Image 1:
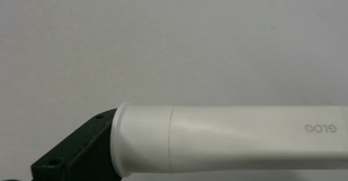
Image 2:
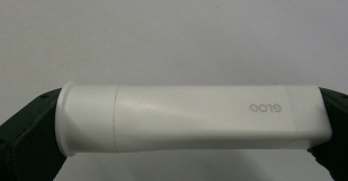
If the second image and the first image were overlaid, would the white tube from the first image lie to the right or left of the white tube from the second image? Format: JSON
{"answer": "right"}
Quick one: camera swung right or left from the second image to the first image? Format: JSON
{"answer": "left"}
